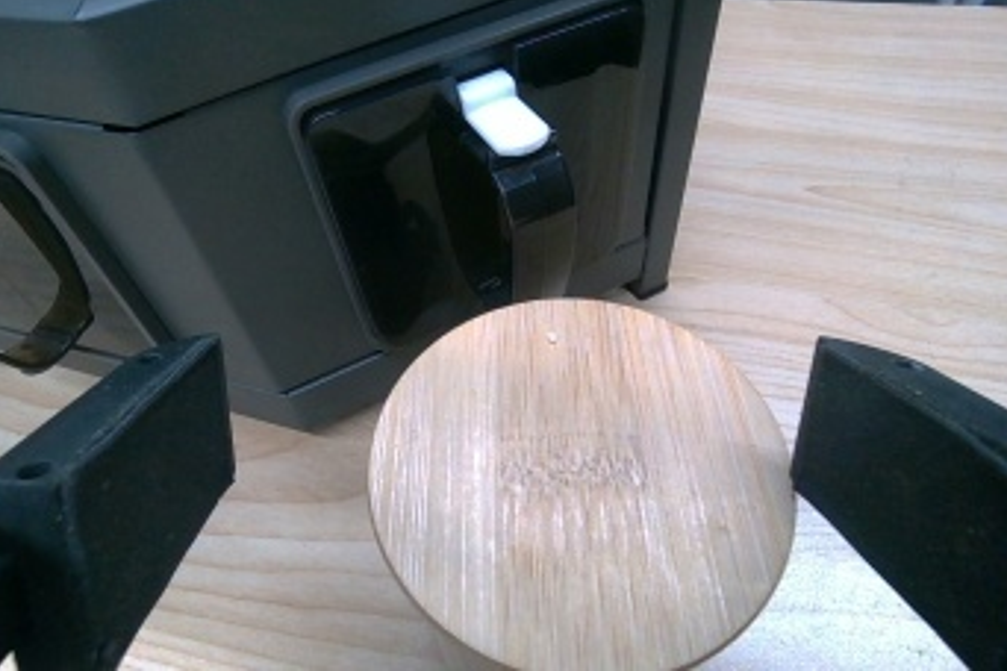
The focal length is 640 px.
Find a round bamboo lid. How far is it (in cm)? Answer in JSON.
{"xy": [584, 495], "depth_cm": 9.9}
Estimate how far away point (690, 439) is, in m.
0.103
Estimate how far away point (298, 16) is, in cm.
11.4
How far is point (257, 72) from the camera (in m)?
0.118
